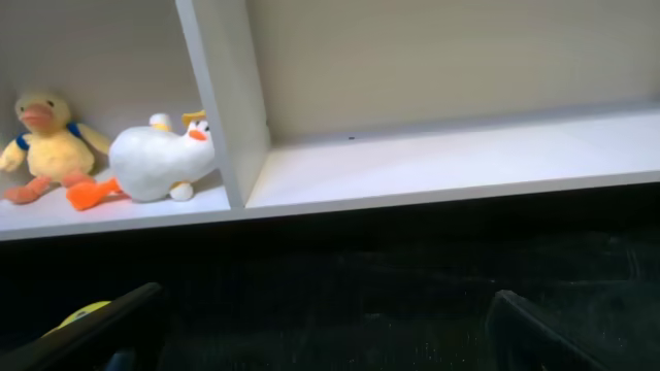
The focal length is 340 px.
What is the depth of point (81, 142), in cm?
42.1
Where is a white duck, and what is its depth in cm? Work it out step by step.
Pixel: (155, 160)
Edge pixels: (136, 127), (143, 201)
Apparent size = sqrt((143 - 136)^2 + (201 - 127)^2) = 74 px
Actual size: about 7.5 cm
Depth = focal length * actual size / apparent size = 340 * 7.5 / 74 = 34.5 cm
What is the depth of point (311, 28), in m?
0.42
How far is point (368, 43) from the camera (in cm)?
42.7
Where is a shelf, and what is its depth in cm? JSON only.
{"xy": [433, 164], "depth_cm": 35.6}
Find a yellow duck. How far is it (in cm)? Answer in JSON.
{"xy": [42, 144], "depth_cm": 39.3}
